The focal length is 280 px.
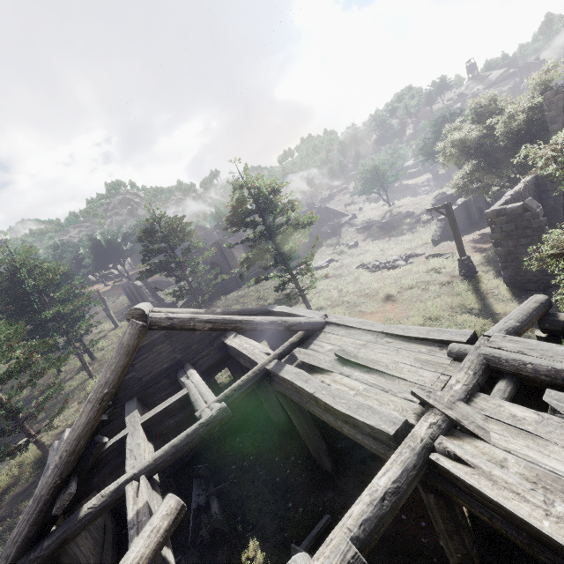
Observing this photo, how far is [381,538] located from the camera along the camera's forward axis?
751 centimetres

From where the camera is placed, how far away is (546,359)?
14.4ft

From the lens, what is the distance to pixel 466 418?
420 cm

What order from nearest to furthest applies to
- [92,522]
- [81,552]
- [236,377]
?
[92,522], [81,552], [236,377]

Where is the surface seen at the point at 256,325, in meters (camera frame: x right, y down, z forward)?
(-0.72, 1.21, 7.83)

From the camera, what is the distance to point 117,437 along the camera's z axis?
8086 mm

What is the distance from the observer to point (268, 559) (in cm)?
772

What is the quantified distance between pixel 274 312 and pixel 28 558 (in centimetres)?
920

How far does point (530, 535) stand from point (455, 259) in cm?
2095

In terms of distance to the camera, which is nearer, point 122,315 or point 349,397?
point 349,397

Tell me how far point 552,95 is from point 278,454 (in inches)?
1023

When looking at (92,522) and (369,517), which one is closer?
(369,517)

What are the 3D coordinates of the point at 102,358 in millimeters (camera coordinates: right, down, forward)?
(-16832, 7155, 26469)

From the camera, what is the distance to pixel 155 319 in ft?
21.8

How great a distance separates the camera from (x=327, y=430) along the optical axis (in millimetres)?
10898

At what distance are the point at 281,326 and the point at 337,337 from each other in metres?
1.65

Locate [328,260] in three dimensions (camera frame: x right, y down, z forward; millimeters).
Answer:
(5501, -2567, 33531)

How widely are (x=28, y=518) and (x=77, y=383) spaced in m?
21.2

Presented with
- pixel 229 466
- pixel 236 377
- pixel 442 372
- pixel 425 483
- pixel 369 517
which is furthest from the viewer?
pixel 236 377

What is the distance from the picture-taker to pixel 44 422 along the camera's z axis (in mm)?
18438

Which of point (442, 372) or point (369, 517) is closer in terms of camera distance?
point (369, 517)

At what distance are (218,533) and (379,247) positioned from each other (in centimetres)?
3229

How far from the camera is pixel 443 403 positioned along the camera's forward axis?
14.6ft
